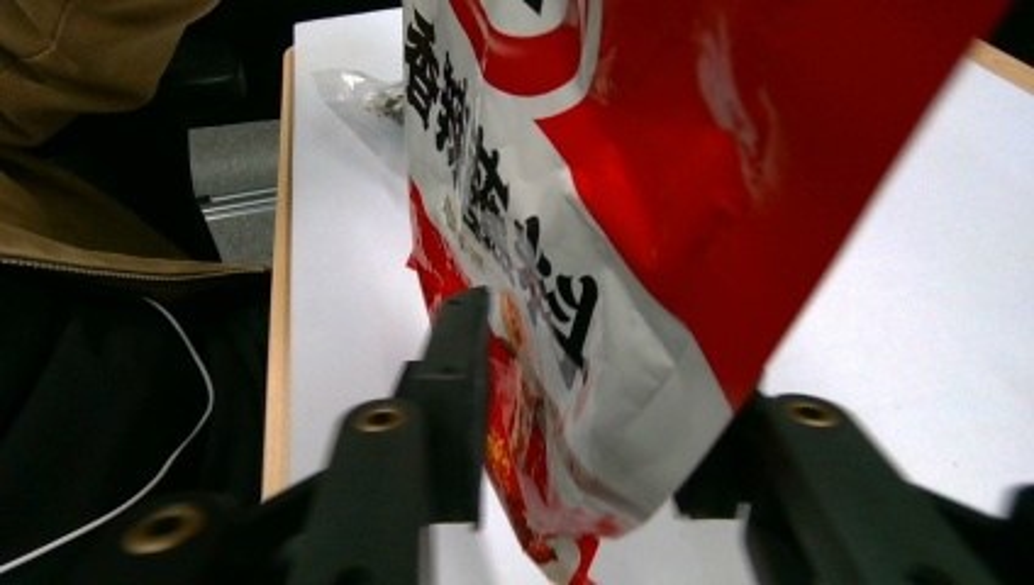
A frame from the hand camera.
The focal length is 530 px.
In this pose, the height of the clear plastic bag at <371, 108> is 0.9 inches.
